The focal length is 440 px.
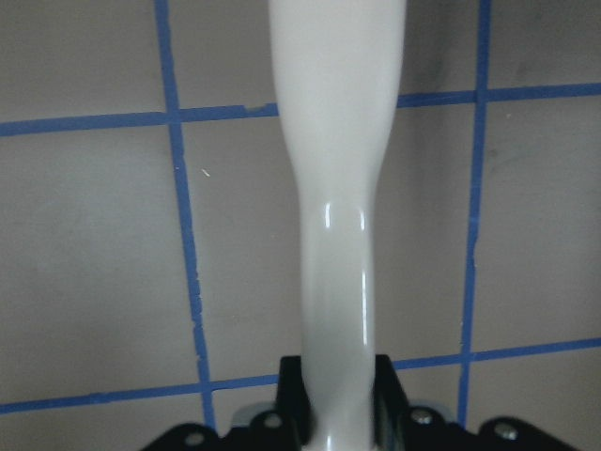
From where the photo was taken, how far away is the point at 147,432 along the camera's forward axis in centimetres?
40.4

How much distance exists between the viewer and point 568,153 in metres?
0.37

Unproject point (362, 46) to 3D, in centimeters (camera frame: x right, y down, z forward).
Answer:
(1.6, -4.8, 11.6)

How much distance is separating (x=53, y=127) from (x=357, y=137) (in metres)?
0.29

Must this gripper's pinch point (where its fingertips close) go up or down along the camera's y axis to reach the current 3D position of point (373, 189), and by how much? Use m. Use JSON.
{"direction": "up", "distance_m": 0.069}

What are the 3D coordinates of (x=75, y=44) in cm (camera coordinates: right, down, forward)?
(-16.3, -13.1, 31.2)

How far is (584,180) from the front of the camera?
0.38 m

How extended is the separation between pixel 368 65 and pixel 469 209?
28.8 cm

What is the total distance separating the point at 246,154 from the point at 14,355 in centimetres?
26.4

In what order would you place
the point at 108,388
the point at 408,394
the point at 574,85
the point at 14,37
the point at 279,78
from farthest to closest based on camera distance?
1. the point at 408,394
2. the point at 108,388
3. the point at 574,85
4. the point at 14,37
5. the point at 279,78

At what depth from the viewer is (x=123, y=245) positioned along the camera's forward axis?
1.164 ft

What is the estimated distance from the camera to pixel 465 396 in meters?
0.43

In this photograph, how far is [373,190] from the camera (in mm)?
130

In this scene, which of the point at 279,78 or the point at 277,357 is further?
the point at 277,357

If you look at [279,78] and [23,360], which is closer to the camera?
[279,78]

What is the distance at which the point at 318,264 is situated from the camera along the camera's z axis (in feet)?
0.42

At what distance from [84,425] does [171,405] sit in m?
0.08

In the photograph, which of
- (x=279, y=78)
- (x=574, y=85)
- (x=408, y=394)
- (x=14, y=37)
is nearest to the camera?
(x=279, y=78)

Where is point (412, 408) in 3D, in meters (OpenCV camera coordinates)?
(0.030, 0.049, 0.119)

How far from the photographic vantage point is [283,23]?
0.390ft

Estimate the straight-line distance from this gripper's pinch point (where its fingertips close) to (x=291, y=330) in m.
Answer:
0.23

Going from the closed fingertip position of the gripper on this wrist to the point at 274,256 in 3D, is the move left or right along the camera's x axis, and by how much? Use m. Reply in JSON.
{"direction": "left", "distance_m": 0.035}

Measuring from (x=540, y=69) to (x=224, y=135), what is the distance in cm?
25.8

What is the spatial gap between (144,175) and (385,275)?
0.22 meters

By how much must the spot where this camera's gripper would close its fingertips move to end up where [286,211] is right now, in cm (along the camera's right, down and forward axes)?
(-2.5, -7.0, 20.0)

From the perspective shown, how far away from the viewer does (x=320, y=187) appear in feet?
0.41

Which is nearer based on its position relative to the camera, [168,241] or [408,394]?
[168,241]
